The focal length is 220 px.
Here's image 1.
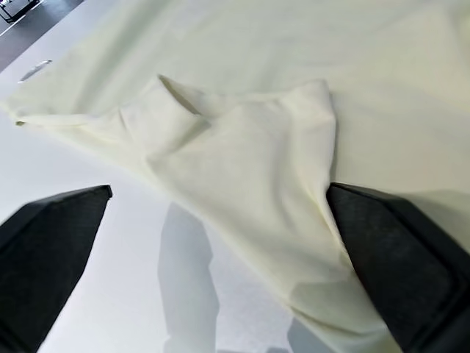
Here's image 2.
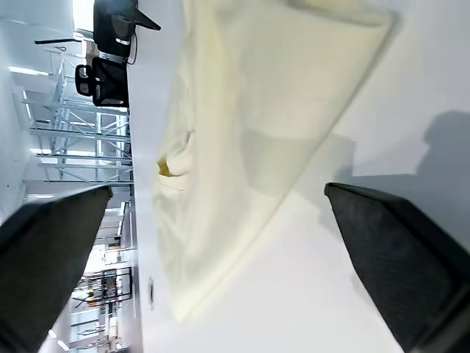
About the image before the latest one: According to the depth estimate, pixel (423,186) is 3.9 inches from the camera.
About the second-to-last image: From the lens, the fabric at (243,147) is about 4.5 inches away.
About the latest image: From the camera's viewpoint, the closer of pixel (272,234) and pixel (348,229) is pixel (348,229).
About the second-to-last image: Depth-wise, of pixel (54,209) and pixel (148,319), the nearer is pixel (54,209).
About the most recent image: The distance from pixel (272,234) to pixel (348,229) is 2.6 inches.
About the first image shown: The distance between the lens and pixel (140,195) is 5.5 inches.
